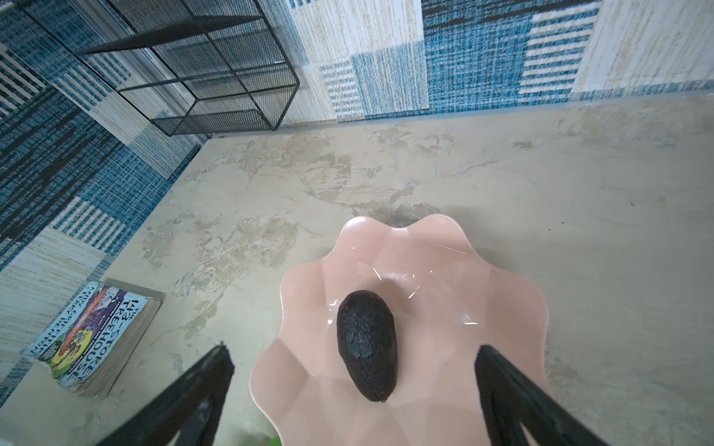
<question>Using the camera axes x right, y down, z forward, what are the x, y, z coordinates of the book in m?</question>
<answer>(-0.404, 0.179, 0.378)</answer>
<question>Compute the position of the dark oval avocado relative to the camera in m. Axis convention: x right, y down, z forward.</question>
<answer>(0.011, 0.085, 0.229)</answer>
